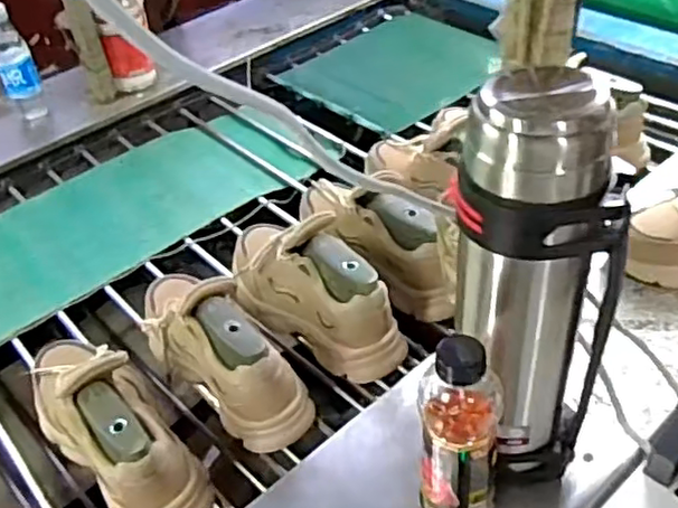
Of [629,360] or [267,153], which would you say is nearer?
[629,360]

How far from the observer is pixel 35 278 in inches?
41.83

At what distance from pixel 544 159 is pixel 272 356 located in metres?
0.374

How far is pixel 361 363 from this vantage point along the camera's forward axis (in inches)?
33.35

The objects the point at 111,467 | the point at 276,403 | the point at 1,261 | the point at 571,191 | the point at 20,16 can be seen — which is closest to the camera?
the point at 571,191

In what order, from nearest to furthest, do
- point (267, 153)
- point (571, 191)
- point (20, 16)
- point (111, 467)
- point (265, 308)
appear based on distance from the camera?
1. point (571, 191)
2. point (111, 467)
3. point (265, 308)
4. point (267, 153)
5. point (20, 16)

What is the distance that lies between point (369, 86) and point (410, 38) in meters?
0.199

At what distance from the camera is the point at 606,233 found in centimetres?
53.1

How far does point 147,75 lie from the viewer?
4.499 feet

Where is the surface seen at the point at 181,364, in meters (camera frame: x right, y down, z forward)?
(-0.192, 0.134, 0.870)

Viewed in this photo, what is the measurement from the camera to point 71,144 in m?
1.294

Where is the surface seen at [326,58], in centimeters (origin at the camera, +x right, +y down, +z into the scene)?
(-2.8, -42.2, 155.4)

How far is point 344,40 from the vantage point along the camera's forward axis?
62.80 inches

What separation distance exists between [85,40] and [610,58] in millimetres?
1012

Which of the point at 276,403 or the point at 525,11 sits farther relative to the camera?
the point at 276,403

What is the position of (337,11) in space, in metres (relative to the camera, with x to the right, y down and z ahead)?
(-0.004, -0.553, 1.643)

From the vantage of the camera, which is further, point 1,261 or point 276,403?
point 1,261

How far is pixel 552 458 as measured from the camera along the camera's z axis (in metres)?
0.692

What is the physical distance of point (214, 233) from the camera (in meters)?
1.110

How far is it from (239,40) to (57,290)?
0.690 meters

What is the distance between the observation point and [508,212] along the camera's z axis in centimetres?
52.0

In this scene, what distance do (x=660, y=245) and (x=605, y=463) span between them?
30.0 cm

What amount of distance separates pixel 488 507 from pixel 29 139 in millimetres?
1068
